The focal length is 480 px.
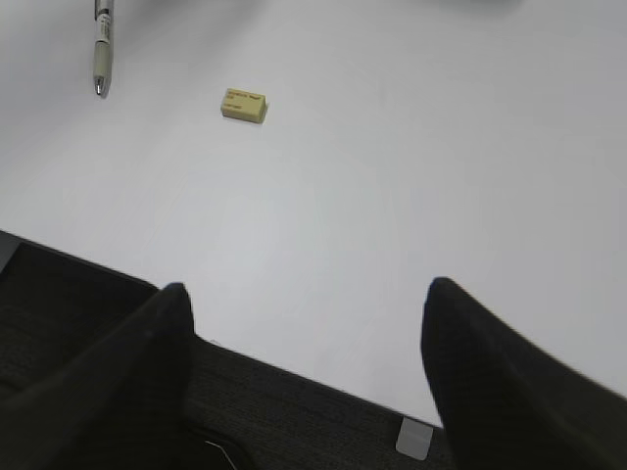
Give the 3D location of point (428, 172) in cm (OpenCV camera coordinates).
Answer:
(8.6, -3.4, 36.6)

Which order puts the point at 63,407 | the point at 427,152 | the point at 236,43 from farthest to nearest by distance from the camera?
the point at 236,43 > the point at 427,152 > the point at 63,407

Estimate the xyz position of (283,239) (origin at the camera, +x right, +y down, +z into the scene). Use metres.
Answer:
(-0.023, 0.016, 0.343)

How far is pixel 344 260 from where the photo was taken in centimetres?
33.6

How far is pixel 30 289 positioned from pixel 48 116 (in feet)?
2.464

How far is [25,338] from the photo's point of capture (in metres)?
0.957

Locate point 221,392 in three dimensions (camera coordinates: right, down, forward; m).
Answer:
(-0.181, 0.339, 0.934)

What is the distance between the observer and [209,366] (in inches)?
37.59

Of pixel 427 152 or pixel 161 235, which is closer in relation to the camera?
pixel 161 235

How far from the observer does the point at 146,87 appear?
403mm

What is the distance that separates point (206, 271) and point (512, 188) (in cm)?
23.2

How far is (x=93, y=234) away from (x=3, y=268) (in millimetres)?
845

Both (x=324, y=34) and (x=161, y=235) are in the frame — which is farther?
(x=324, y=34)

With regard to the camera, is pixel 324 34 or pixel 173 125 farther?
pixel 324 34

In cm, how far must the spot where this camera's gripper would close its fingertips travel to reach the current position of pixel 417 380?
20.7

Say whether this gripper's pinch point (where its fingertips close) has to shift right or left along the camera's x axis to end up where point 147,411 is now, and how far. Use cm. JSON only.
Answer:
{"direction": "left", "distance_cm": 3.0}

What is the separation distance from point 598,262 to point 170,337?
1.063ft

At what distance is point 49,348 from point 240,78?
80.2 cm

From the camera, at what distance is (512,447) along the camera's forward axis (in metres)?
0.075

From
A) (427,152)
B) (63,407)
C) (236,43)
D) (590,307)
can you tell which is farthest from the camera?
(236,43)

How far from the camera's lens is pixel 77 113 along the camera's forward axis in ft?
1.284

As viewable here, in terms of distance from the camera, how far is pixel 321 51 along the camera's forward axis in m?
0.420

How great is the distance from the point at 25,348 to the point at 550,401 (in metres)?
1.089

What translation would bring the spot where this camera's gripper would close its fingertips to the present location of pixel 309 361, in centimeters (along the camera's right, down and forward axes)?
(-0.3, 6.7, 18.6)

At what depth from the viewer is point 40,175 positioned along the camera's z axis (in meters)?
0.366

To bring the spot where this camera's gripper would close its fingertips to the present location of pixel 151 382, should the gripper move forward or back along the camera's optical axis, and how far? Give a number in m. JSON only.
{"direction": "back", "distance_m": 0.029}

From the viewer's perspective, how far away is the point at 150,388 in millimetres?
92
